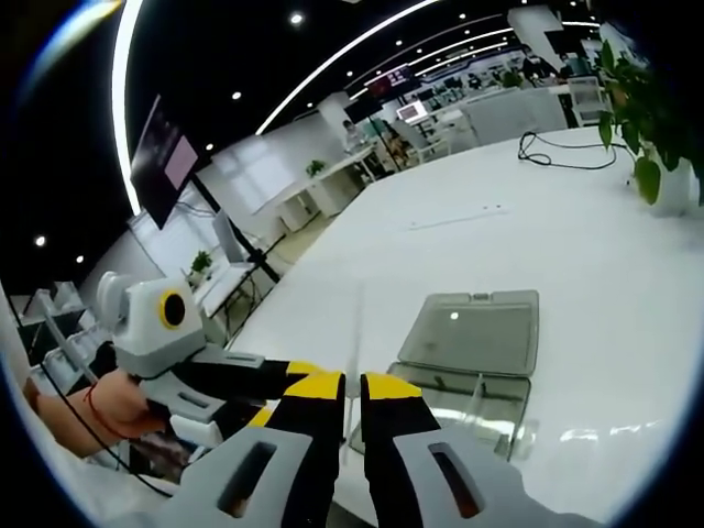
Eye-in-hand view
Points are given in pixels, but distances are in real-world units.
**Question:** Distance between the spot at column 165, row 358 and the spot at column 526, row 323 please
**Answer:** roughly 338 mm

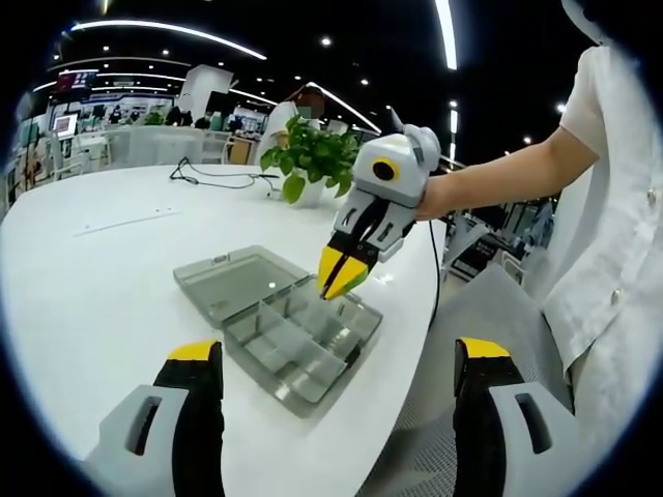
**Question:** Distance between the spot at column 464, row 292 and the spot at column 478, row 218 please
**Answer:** roughly 3208 mm

